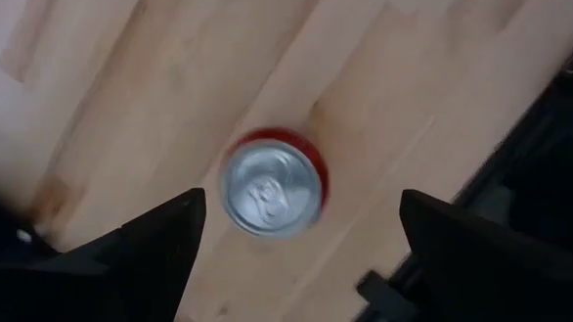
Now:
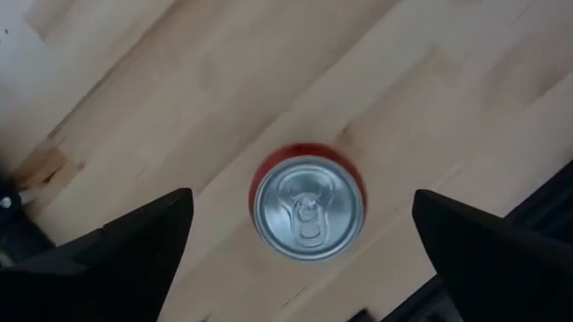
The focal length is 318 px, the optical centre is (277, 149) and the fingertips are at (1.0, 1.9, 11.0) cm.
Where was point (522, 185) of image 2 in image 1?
[498, 125]
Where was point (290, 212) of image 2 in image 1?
[255, 196]
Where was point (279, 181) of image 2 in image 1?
[240, 170]
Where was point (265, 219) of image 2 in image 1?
[234, 207]
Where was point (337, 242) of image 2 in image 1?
[303, 214]
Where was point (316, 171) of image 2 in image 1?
[270, 153]
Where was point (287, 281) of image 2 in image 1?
[292, 257]
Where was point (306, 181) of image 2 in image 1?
[262, 165]
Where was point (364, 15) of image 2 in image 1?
out of view
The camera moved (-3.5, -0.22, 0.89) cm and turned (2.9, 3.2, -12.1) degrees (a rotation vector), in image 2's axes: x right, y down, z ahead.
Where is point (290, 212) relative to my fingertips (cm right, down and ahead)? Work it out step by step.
Same point in image 1: (255, 196)
Lens distortion: small
Without the rotation = (255, 196) rotated by (-2.9, -3.2, 12.1) degrees = (226, 205)
Parallax in x = 226 - 290 = -64 px
Pixels from centre = 226 - 277 = -51 px
Depth = (focal length · move right - pixels from centre · move ahead) / parallax = (318 · (-3.5) - (-51) · 0.89) / (-64) = (-1113 - (-45.39)) / (-64) = -1067.61 / (-64) = 16.7 cm
Right of the camera = (x - centre x) · depth / focal length = (290 - 277) · 16.7 / 318 = 0.7 cm
Down from the camera = (y - centre y) · depth / focal length = (212 - 149) · 16.7 / 318 = 3.3 cm
Offset = (right, down, depth) - fingertips = (0.7, 3.3, 16.7) - (1.0, 1.9, 11.0) = (-0.3, 1.4, 5.7) cm
Between the fingers? no
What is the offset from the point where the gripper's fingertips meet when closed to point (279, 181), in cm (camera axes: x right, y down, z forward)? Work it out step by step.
Same point in image 1: (240, 170)
Lens distortion: small
Without the rotation = (240, 170) rotated by (-2.9, -3.2, 12.1) degrees = (216, 176)
Parallax in x = 216 - 279 = -63 px
Pixels from centre = 216 - 277 = -61 px
Depth = (focal length · move right - pixels from centre · move ahead) / parallax = (318 · (-3.5) - (-61) · 0.89) / (-63) = (-1113 - (-54.29)) / (-63) = -1058.71 / (-63) = 16.8 cm
Right of the camera = (x - centre x) · depth / focal length = (279 - 277) · 16.8 / 318 = 0.1 cm
Down from the camera = (y - centre y) · depth / focal length = (181 - 149) · 16.8 / 318 = 1.7 cm
Offset = (right, down, depth) - fingertips = (0.1, 1.7, 16.8) - (1.0, 1.9, 11.0) = (-0.9, -0.2, 5.8) cm
Between the fingers? no
